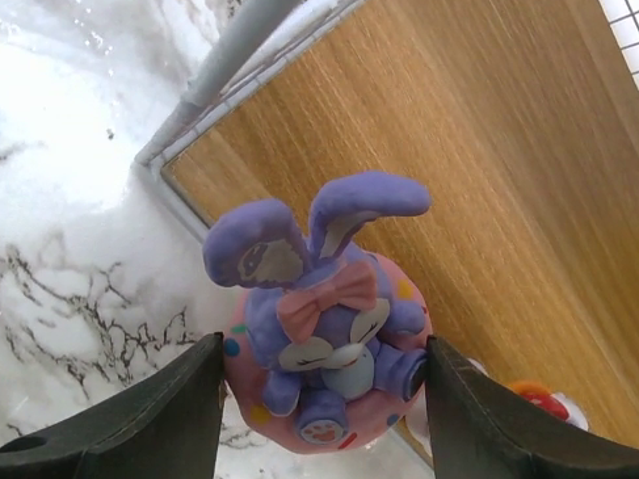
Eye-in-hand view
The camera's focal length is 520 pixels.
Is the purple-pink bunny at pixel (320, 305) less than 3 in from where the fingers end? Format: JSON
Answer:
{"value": true}
